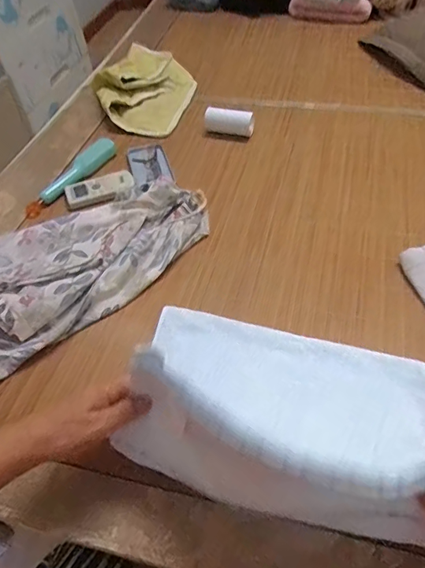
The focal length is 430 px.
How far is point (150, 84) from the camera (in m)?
1.027
